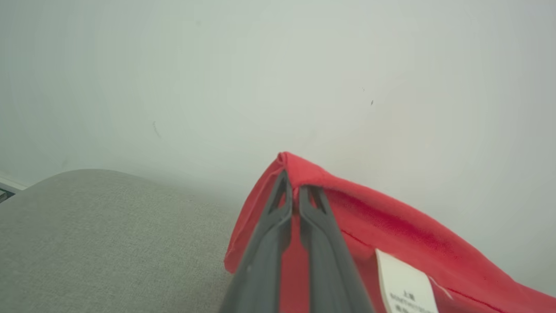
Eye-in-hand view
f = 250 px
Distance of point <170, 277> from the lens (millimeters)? Approximately 293 millimeters
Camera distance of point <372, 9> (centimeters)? Approximately 41.6 centimeters
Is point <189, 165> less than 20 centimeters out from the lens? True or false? False
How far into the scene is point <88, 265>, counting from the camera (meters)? Approximately 0.278 meters
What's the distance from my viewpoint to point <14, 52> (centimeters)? Approximately 49.3 centimeters
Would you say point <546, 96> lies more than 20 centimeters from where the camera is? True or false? True
